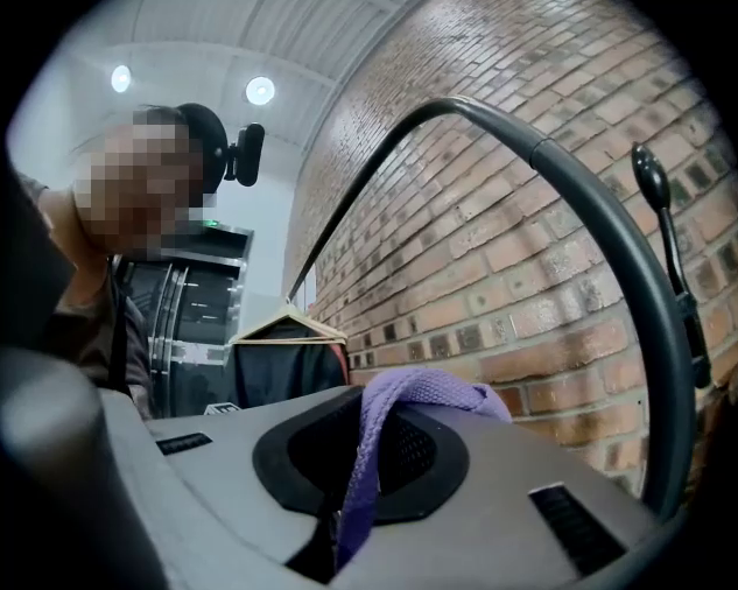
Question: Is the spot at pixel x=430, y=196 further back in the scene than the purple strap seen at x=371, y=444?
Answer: yes

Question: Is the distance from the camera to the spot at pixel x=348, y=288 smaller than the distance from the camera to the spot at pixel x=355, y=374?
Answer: no

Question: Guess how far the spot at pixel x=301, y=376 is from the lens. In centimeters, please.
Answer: 59.0

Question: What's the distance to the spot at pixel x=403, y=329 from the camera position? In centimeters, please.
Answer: 45.4

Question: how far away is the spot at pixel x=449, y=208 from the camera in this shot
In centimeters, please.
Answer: 37.6

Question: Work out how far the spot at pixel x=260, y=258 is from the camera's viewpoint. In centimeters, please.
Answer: 241.8

